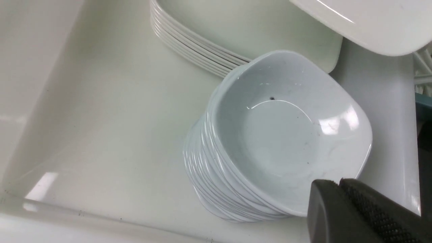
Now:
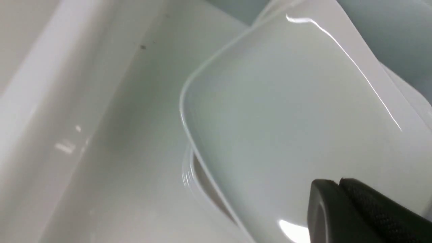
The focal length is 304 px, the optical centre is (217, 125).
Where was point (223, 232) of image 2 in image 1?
[197, 77]
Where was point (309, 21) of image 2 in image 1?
out of view
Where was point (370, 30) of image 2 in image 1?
out of view
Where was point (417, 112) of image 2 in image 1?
out of view
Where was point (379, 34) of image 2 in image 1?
out of view
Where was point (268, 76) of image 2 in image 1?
out of view
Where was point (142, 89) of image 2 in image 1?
out of view
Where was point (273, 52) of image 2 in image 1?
out of view
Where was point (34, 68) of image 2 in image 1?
out of view
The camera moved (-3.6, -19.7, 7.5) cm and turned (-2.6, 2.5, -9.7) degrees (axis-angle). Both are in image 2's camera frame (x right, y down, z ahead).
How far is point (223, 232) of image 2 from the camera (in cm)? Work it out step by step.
Match in image 1: (197, 77)
Lens distortion: small
With the camera's turn undone = (197, 77) rotated by (2.6, -2.5, 9.7) degrees = (193, 59)
Disparity in y = 59 - 232 = -173 px
Pixels from centre = 59 - 125 = -66 px
Depth = (focal length · move down - pixels from centre · move ahead) / disparity = (304 · (-19.7) - (-66) · 7.5) / (-173) = (-5988.8 - (-495)) / (-173) = -5493.8 / (-173) = 31.8 cm
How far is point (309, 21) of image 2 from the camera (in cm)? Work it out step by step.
Match in image 1: out of view, so can't triangulate
Estimated depth ≈ 33.0 cm
